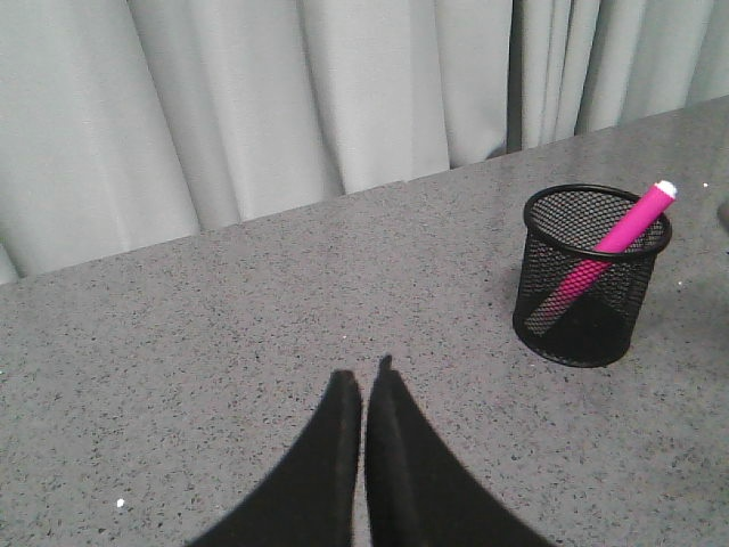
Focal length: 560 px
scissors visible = Nope
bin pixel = (592, 275)
